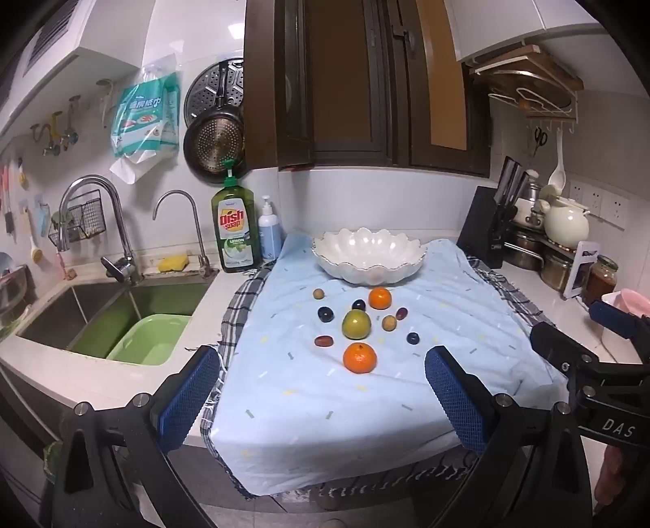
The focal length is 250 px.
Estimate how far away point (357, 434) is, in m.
0.24
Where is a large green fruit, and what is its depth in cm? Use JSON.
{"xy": [355, 327], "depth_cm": 38.2}
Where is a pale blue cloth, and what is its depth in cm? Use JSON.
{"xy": [296, 420], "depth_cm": 26.0}
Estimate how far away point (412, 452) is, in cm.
23.9
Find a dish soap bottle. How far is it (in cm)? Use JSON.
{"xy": [233, 206], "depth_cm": 57.1}
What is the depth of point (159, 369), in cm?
32.5
